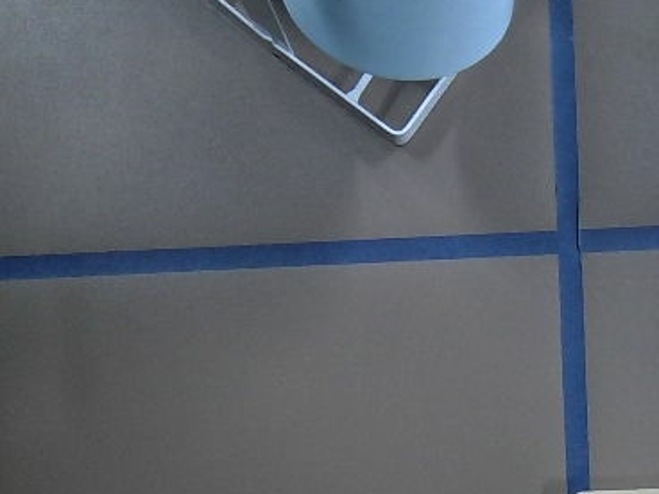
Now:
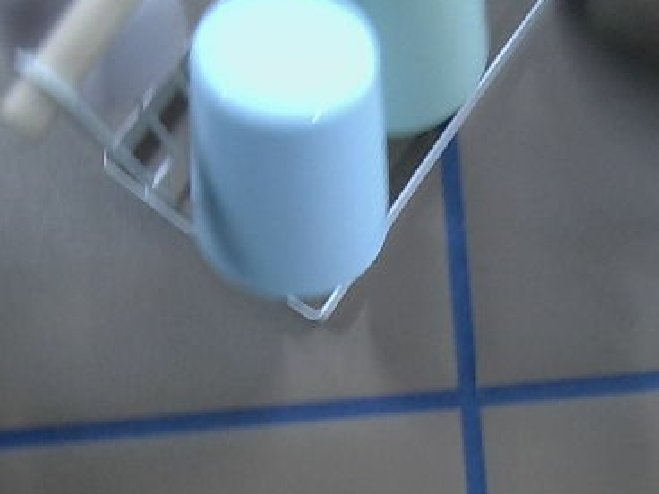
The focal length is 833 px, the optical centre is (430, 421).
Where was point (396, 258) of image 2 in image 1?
[492, 72]
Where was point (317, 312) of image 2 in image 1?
[397, 133]
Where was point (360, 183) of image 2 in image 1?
out of view
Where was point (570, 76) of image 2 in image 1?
out of view
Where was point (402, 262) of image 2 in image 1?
[498, 77]
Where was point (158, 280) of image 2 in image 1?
[210, 85]
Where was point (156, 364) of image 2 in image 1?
[206, 185]
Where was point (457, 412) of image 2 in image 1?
[555, 258]
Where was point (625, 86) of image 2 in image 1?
out of view
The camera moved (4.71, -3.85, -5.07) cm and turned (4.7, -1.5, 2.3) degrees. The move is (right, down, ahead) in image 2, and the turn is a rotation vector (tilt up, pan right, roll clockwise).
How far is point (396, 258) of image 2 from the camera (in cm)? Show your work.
Match in image 1: (492, 72)
Lens distortion: small
Corrected for the turn = (492, 72) rotated by (-4.7, 1.5, -2.3) degrees = (499, 147)
Shift in y = 147 − 258 = -111 px
Pixels from centre = 147 − 421 = -274 px
Depth = (focal length × move down − pixels from centre × move ahead) / shift = (833 × (-3.85) − (-274) × (-5.07)) / (-111) = (-3207.05 − 1389.18) / (-111) = -4596.23 / (-111) = 41.4 cm
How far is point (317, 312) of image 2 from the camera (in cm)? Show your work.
Match in image 1: (397, 133)
Lens distortion: small
Corrected for the turn = (397, 133) rotated by (-4.7, 1.5, -2.3) degrees = (409, 209)
Shift in y = 209 − 312 = -103 px
Pixels from centre = 209 − 421 = -212 px
Depth = (focal length × move down − pixels from centre × move ahead) / shift = (833 × (-3.85) − (-212) × (-5.07)) / (-103) = (-3207.05 − 1074.84) / (-103) = -4281.89 / (-103) = 41.6 cm
